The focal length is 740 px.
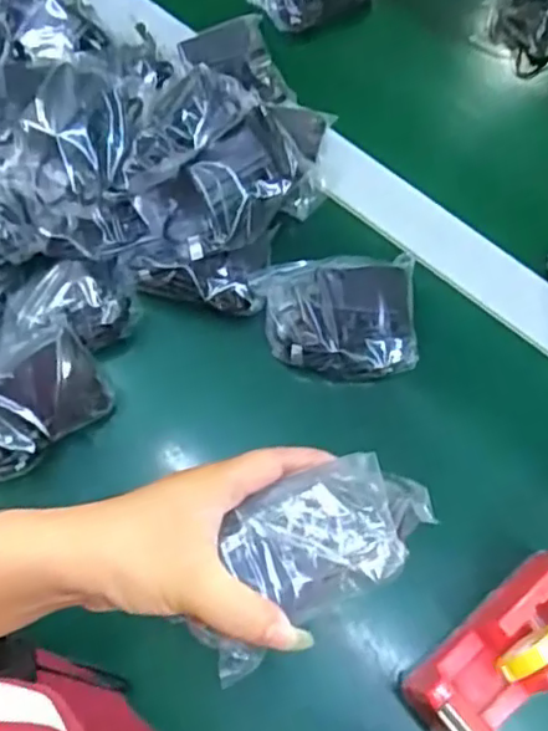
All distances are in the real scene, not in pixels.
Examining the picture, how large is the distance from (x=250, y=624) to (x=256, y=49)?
1.574 ft

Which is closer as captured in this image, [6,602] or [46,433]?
[6,602]

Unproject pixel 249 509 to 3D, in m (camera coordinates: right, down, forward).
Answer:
(-0.012, 0.068, 0.350)

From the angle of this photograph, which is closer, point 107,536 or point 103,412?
point 107,536

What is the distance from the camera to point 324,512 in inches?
13.13

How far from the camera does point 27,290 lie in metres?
0.552

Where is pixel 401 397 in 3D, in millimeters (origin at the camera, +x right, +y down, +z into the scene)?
(107, 26, 613)

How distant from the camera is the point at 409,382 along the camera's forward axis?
0.608 m

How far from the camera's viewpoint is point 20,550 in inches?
12.94

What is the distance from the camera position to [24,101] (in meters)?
0.553

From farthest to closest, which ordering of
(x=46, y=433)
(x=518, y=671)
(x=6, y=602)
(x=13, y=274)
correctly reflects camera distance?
(x=13, y=274) > (x=46, y=433) > (x=518, y=671) > (x=6, y=602)

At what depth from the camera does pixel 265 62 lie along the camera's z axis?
612 mm

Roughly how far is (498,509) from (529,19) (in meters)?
0.437

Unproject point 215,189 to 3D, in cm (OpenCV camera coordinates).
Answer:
(-4.4, -13.4, 55.8)

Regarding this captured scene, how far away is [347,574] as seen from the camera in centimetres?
32.9

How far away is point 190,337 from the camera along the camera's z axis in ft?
1.937

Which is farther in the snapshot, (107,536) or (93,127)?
(93,127)

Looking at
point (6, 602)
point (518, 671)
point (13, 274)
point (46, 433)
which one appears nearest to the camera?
point (6, 602)

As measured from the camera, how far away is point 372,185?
61.7 cm

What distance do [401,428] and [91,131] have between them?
337mm

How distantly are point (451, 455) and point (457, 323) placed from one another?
0.111 metres

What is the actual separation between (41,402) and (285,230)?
235mm

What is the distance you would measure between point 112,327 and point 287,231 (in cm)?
16.5
